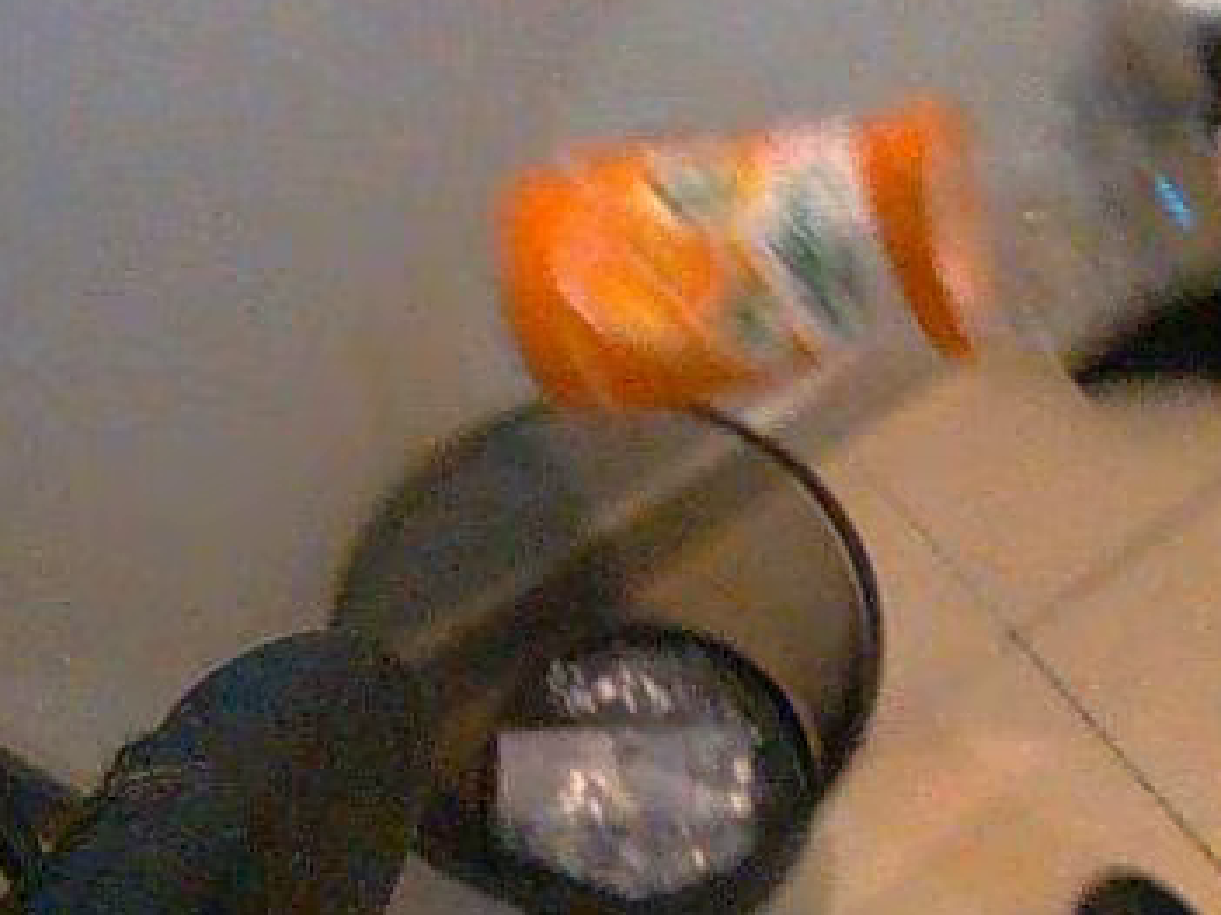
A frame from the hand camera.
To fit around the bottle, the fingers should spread 5.2cm.
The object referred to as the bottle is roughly 9.9cm long.
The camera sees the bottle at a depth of 28.0cm.
